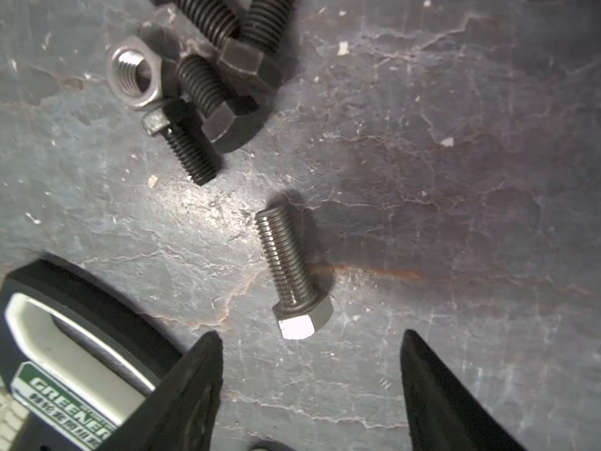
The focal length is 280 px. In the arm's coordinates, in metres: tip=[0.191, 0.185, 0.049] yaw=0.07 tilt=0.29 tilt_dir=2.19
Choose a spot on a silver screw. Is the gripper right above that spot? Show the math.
Silver screw: at (294, 273)
Spot straight below the gripper: (314, 316)
Error right in the picture: about -0.009 m
Error up in the picture: about 0.015 m
Picture right, in the arm's axes = (cos(yaw), sin(yaw)) = (cos(0.07), sin(0.07)) = (0.998, 0.070)
Picture up, in the arm's axes = (-sin(yaw), cos(yaw)) = (-0.070, 0.998)
Move = error right * picture right + error up * picture up = -0.009 * (0.998, 0.070) + 0.015 * (-0.070, 0.998) = (-0.010, 0.014) m
New position = tip + move = (0.191, 0.185) + (-0.010, 0.014) = (0.181, 0.199) m
Distance to move = sqrt((-0.010)^2 + 0.014^2) = 0.017 m
Lined up (within 0.02 m)? 0.017 < 0.02, so yes
